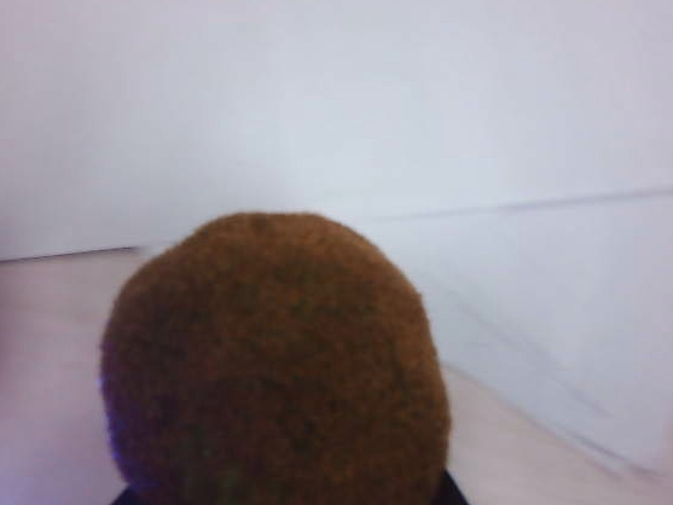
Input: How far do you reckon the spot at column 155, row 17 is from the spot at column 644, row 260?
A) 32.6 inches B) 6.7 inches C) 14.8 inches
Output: B
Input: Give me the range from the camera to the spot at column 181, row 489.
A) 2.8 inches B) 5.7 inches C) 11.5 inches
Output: A
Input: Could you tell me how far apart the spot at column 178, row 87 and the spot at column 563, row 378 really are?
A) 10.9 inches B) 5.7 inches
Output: B
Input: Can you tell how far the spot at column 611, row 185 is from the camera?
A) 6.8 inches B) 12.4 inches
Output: A
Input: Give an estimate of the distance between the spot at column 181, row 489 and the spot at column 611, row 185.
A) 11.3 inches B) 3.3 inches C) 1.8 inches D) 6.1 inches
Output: D
